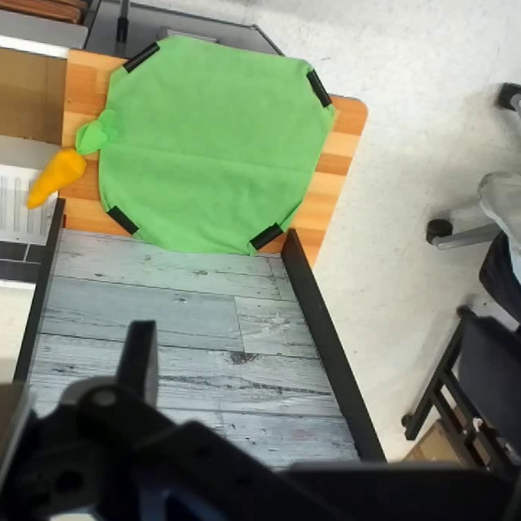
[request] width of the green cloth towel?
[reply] 31.4 cm.
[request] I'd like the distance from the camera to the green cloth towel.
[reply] 74.7 cm.
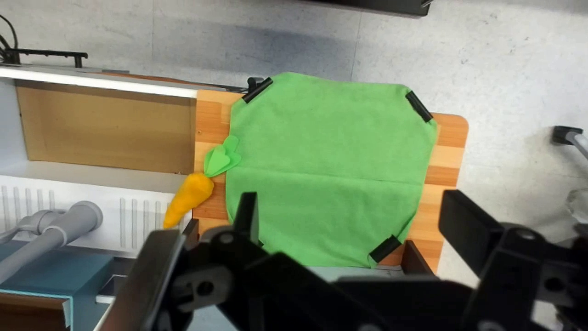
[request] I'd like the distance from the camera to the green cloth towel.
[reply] 49.9 cm.
